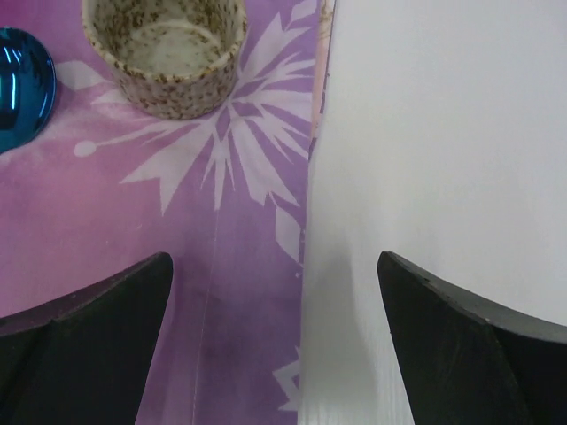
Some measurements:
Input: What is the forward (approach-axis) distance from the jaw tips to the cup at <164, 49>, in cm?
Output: 11.0
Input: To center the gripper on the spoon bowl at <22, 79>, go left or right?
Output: left
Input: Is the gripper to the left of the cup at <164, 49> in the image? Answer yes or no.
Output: No
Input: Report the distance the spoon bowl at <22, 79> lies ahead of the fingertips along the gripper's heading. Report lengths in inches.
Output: 2.6
